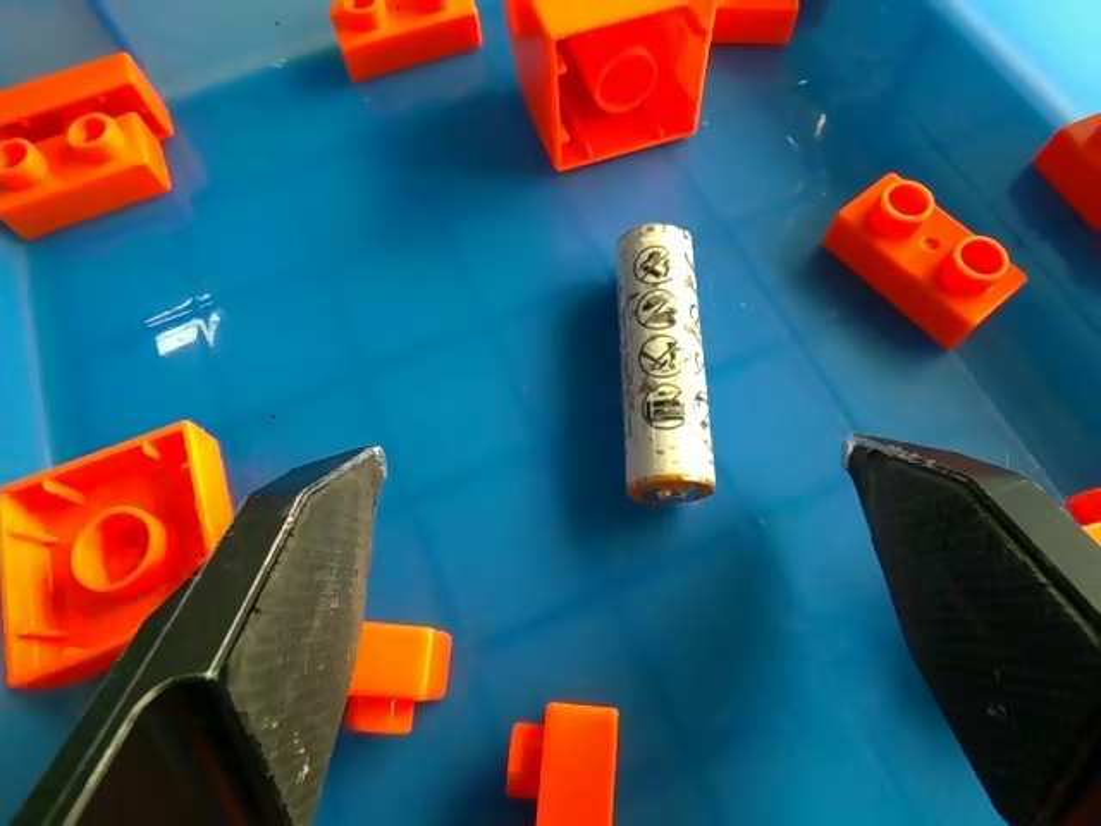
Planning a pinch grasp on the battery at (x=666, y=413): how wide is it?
Close to 0.013 meters.

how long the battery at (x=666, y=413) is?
Best guess, 0.048 meters.

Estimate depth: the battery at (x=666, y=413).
0.105 meters or so.

